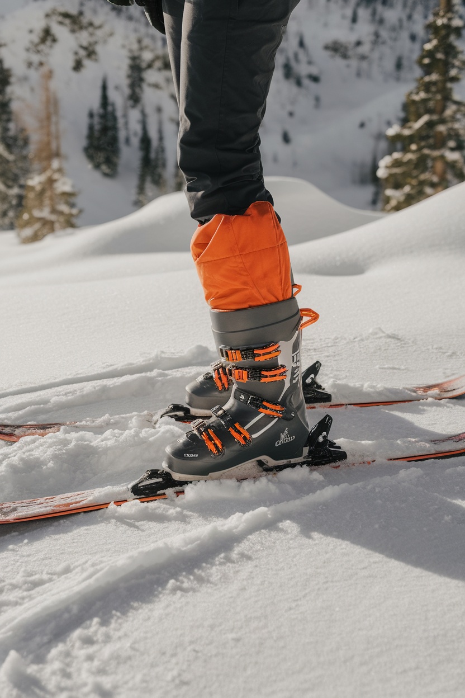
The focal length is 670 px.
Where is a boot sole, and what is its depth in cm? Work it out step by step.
Position in the image: (239, 469)
Edges: (172, 477), (303, 461)
Span in pixels = √((303 - 172)² + (477 - 461)²) = 132 px
Real span ≈ 27.8 cm
Depth = focal length × real span / span in pixels = 670 × 27.8 / 132 = 141.1 cm
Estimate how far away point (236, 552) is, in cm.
113.5
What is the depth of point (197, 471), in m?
1.355
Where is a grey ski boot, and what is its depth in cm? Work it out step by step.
Position in the image: (252, 402)
Edges: (230, 476), (284, 300)
Span in pixels = √((284 - 230)² + (476 - 300)²) = 184 px
Real span ≈ 38.4 cm
Depth = focal length × real span / span in pixels = 670 × 38.4 / 184 = 139.8 cm
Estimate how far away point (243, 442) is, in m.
1.372
